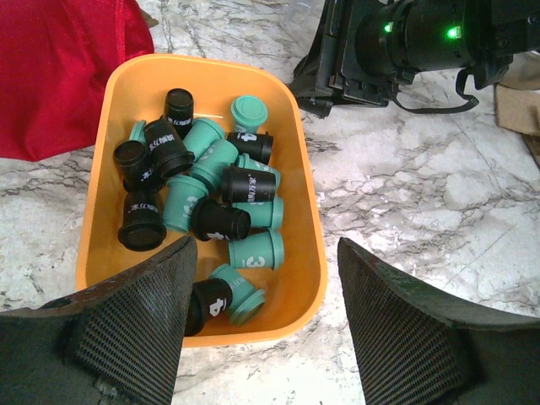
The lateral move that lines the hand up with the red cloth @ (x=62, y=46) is 19.0 cm to the left.
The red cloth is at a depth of 31.0 cm.
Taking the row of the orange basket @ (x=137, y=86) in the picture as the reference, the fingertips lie below it.
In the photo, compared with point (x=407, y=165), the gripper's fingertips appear lower.
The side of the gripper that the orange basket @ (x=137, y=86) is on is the left.
